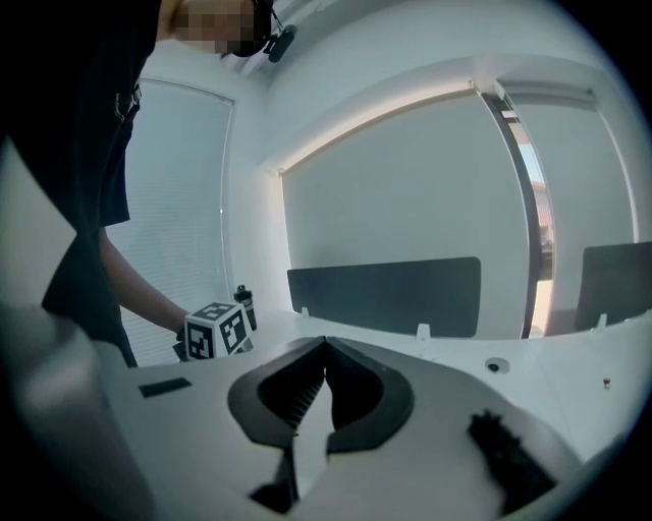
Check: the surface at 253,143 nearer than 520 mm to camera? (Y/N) N
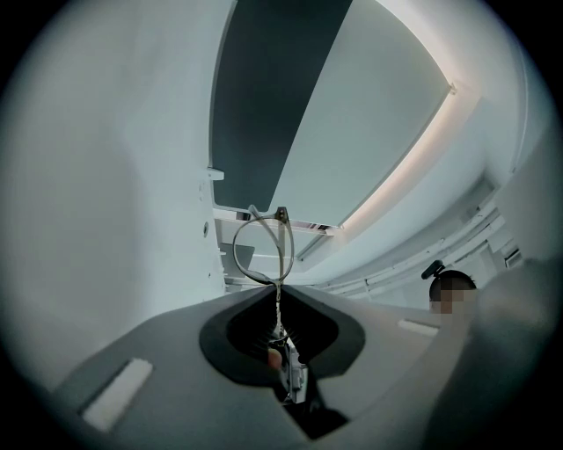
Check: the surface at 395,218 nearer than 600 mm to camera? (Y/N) N
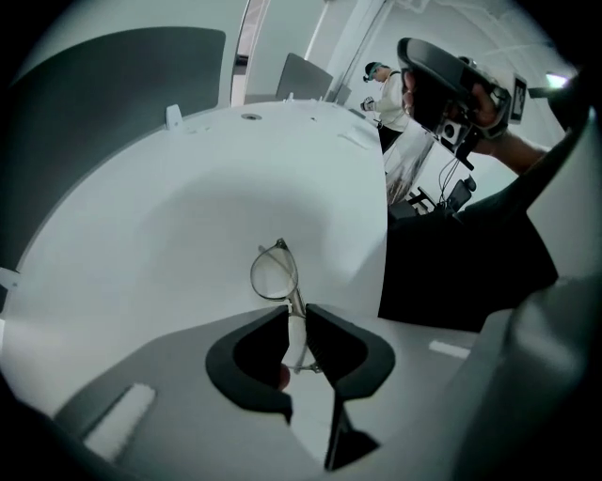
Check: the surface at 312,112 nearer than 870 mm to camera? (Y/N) Y
